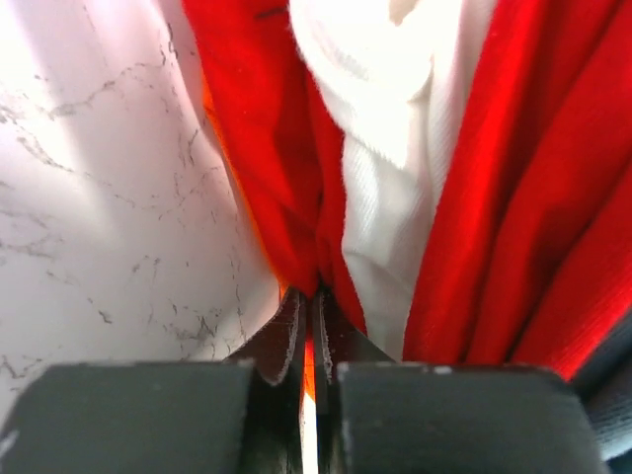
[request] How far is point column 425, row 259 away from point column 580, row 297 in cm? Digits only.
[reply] 3.0
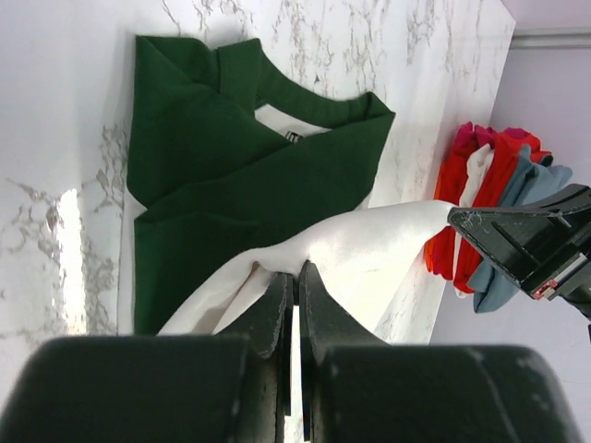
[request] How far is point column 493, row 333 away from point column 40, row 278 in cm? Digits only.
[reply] 83.1
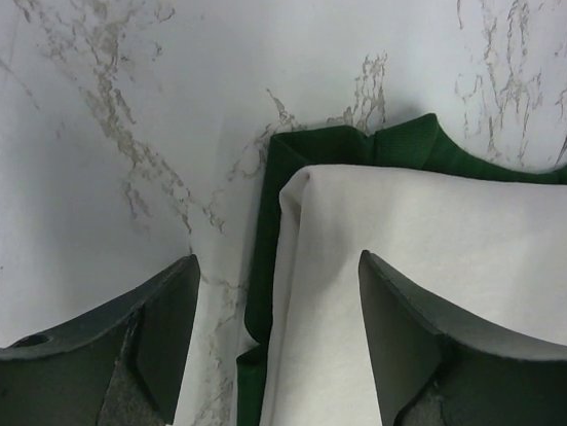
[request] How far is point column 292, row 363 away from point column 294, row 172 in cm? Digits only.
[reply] 7.1
